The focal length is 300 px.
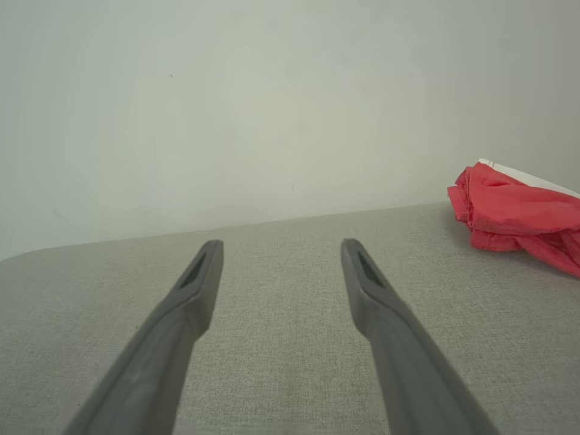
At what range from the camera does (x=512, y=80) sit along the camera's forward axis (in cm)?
44.8

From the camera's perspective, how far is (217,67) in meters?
0.49

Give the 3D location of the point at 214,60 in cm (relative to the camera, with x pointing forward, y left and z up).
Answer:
(49.1, 12.5, 26.2)

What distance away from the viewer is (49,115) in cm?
56.7

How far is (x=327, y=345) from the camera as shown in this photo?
0.728ft

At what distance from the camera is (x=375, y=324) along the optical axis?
77mm

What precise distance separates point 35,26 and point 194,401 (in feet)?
2.21

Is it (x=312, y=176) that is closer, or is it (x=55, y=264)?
(x=55, y=264)

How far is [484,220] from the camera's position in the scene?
0.824 ft

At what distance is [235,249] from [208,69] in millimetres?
323

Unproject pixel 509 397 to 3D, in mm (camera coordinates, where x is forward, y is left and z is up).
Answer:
(169, -129, -106)

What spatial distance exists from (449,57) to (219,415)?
54.0 cm

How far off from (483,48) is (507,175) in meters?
0.24

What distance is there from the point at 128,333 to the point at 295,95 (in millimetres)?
419

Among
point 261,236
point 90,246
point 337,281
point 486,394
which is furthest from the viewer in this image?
point 90,246

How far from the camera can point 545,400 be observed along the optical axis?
16.4cm

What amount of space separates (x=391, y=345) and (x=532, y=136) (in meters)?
0.58

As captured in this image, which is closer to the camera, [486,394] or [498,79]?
[486,394]

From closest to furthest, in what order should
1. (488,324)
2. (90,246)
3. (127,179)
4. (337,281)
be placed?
(488,324) < (337,281) < (90,246) < (127,179)

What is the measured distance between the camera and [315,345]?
0.734 ft

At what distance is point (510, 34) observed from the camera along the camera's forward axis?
423mm

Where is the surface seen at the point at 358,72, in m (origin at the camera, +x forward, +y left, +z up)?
(0.473, -0.111, 0.233)
